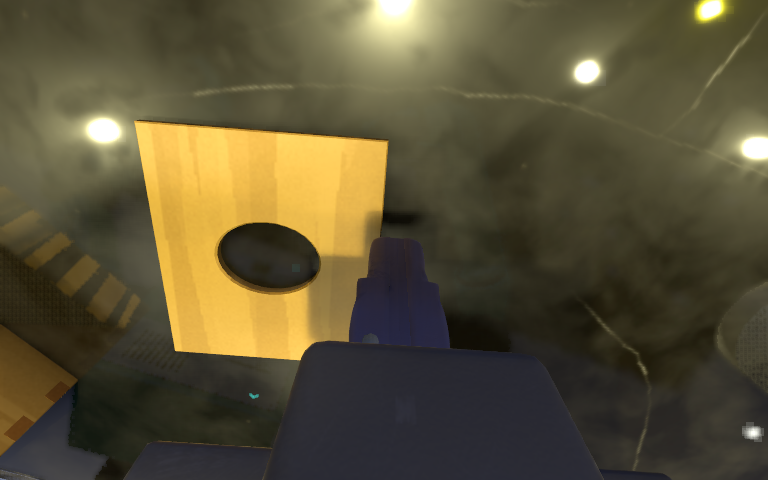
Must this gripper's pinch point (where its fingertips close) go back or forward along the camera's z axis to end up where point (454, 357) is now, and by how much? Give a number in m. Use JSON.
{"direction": "back", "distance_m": 0.121}

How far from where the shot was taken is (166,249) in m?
0.19

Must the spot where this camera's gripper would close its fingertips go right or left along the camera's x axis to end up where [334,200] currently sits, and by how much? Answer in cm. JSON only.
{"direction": "left", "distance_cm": 2.7}

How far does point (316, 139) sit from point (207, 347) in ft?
0.43

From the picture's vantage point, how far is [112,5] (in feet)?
0.49

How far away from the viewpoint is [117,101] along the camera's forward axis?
16.4cm

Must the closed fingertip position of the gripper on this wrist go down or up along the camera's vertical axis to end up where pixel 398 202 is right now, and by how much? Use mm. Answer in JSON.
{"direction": "up", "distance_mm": 24}

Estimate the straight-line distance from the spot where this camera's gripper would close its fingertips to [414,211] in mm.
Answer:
25

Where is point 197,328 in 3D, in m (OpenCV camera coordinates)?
(-0.099, 0.047, 0.205)

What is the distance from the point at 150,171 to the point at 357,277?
0.10 metres

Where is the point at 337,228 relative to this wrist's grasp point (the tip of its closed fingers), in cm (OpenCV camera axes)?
(-2.7, -1.2, 1.2)

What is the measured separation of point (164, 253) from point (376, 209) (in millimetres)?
106

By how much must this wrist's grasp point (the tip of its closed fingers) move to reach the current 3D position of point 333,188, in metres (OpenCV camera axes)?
(-0.028, -0.030, 0.004)

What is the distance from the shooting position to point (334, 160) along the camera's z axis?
0.549 feet

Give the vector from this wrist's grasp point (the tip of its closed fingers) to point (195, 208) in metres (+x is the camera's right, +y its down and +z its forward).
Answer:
(-0.092, -0.021, 0.009)

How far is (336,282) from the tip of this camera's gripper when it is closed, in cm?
4.0

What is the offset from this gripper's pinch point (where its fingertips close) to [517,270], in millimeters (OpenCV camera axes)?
(62, 9, 24)

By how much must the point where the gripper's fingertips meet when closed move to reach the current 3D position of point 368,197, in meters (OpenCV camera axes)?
(-0.012, -0.026, 0.005)

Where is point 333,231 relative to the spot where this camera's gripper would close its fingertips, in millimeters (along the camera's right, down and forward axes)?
(-29, -11, 12)

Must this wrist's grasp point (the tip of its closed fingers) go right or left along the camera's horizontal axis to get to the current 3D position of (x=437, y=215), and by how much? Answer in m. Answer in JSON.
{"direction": "right", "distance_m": 0.020}
